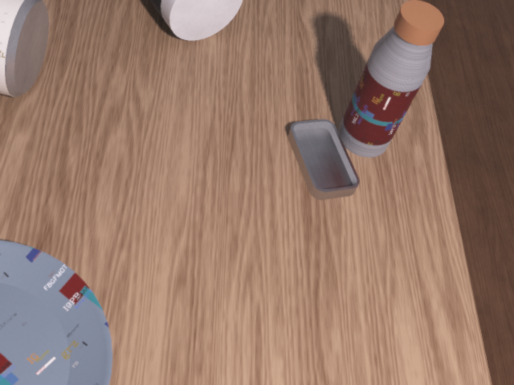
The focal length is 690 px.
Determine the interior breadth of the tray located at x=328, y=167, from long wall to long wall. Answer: 3.3 centimetres.
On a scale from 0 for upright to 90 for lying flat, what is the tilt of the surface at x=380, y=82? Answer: 1 degree.
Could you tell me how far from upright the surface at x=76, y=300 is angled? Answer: 67 degrees.
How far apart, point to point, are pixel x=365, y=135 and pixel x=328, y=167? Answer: 3.7 centimetres.
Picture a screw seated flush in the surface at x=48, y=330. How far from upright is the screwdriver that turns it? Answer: 0 degrees.
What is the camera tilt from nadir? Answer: 37 degrees.
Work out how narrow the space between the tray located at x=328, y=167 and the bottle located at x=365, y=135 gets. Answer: 0.4 centimetres.
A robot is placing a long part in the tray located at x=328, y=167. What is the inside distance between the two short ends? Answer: 6.3 centimetres.
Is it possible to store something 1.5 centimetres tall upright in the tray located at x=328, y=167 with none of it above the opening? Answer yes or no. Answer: No.
